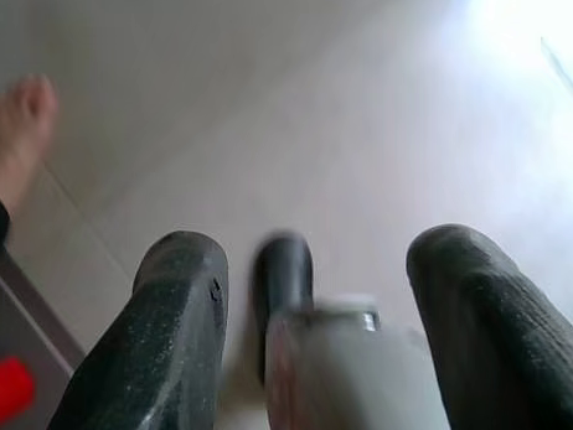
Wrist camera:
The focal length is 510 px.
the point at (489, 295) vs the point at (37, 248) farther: The point at (37, 248)
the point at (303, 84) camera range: 630 millimeters
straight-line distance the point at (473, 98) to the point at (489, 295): 629 millimeters
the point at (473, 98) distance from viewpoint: 642 millimeters
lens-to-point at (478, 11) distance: 641 millimeters
